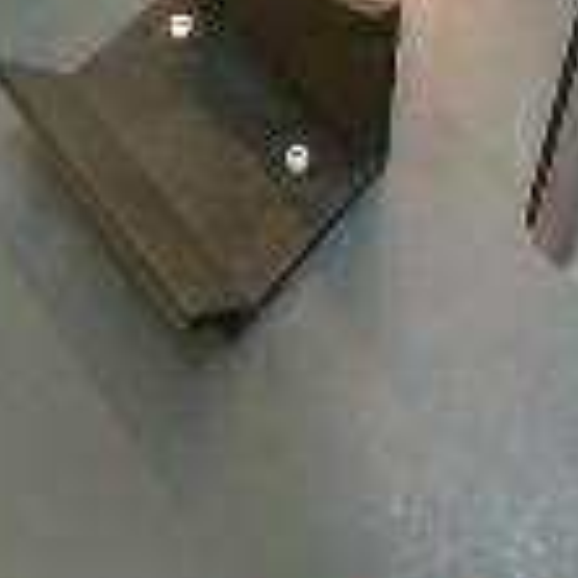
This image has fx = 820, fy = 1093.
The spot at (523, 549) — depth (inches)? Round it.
11
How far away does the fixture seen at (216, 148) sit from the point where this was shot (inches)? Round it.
13
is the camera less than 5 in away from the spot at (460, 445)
nope
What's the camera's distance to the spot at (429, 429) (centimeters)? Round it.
30
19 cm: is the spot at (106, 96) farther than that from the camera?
yep
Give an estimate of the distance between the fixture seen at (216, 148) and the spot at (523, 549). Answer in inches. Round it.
7
